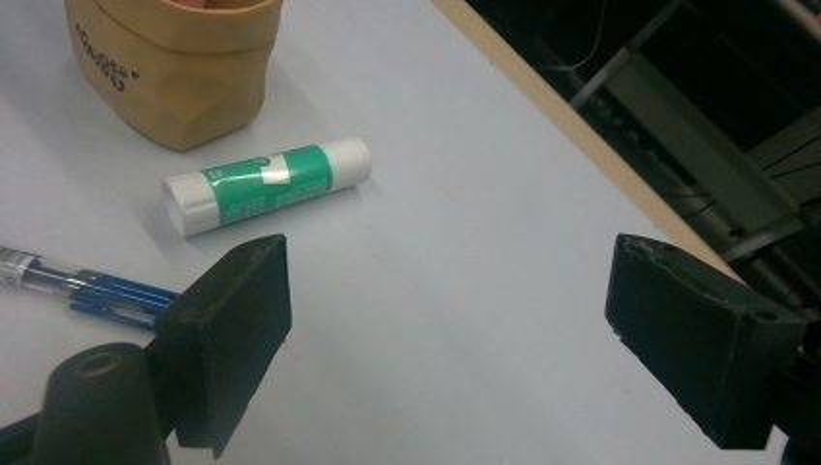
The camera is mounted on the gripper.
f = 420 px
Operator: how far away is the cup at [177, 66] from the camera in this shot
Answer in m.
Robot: About 0.16 m.
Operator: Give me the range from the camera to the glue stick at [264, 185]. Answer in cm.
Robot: The depth is 18 cm.
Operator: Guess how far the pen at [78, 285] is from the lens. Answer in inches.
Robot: The camera is 6 in from the pen at [78, 285].
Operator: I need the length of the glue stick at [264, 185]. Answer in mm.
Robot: Looks like 96 mm.
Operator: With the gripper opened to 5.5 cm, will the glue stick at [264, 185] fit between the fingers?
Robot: yes
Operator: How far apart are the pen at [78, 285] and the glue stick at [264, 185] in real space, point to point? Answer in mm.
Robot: Somewhere around 75 mm.
